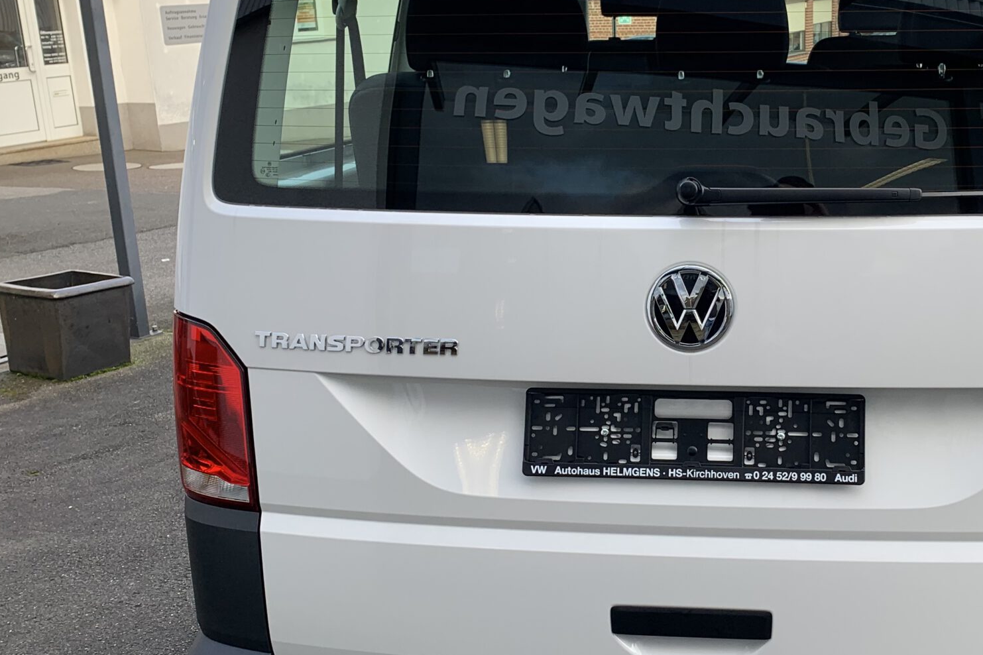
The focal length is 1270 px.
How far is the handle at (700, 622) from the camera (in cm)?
200.1
